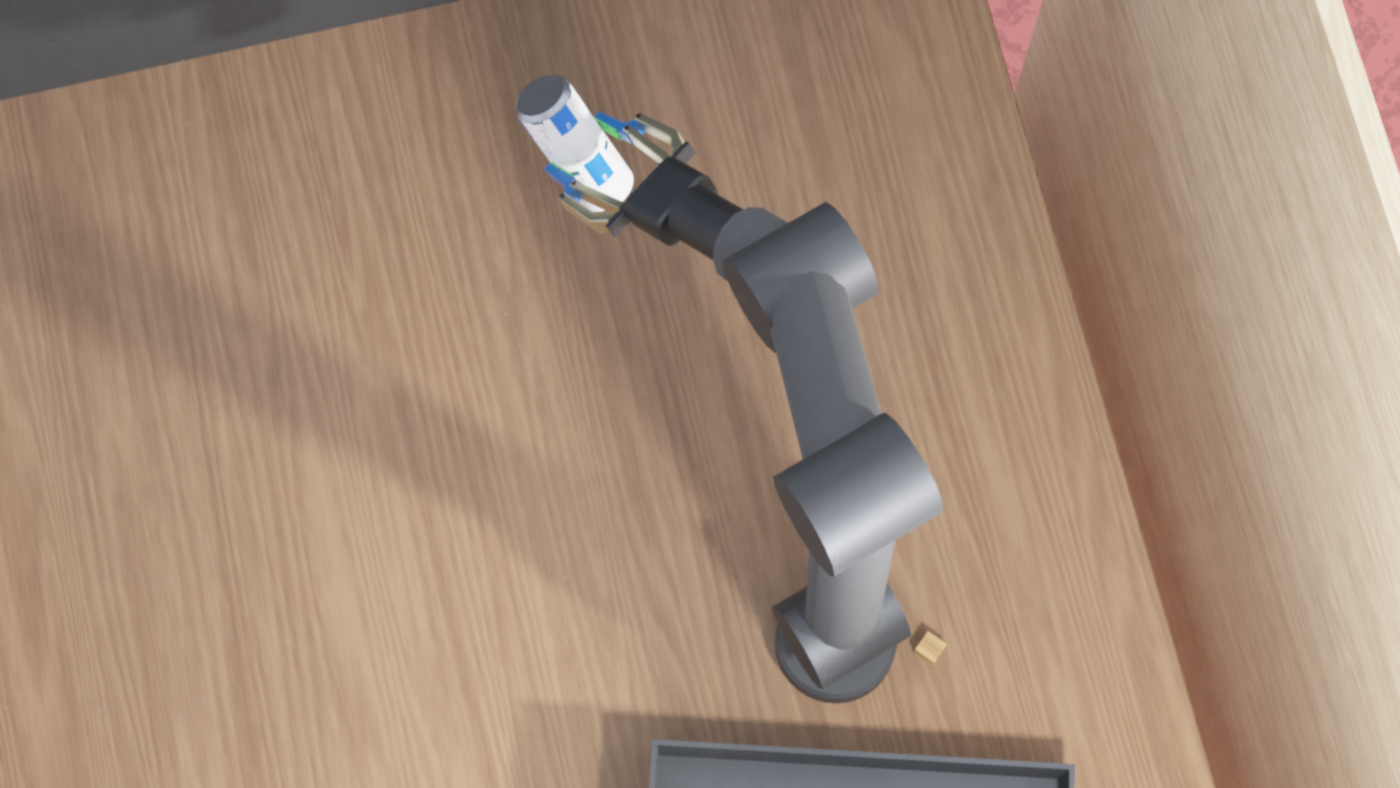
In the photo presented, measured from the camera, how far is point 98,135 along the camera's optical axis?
248.2 centimetres

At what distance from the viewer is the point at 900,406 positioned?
2.405m

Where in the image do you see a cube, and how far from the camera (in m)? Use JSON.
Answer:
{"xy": [930, 648], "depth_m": 2.320}

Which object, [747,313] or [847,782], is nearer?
[747,313]

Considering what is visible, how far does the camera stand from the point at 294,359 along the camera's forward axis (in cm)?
241.9

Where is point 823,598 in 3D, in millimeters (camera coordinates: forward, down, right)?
(2034, 167, 101)

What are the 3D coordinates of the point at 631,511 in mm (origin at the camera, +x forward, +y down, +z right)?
(2377, 112, -65)

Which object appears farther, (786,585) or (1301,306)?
(786,585)

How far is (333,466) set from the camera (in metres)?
2.390

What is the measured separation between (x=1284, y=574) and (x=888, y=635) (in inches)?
19.18

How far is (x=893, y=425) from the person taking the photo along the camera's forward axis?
1804 millimetres

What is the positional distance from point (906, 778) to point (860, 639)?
0.687ft

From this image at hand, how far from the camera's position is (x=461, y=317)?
2.430 meters

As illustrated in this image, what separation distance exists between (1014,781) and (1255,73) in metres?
0.679

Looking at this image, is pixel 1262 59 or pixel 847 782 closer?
pixel 1262 59

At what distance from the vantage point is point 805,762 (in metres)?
2.299

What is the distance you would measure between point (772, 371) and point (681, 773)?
398 millimetres

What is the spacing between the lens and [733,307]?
7.980 ft
